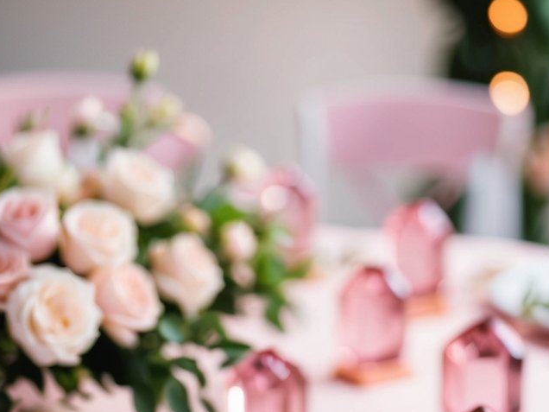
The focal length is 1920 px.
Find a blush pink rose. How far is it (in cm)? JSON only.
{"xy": [127, 302], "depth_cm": 141.7}
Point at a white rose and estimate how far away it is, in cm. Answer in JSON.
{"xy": [53, 315], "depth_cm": 137.4}
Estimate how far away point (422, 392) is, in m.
1.627
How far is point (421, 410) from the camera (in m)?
1.584
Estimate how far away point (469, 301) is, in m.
1.899
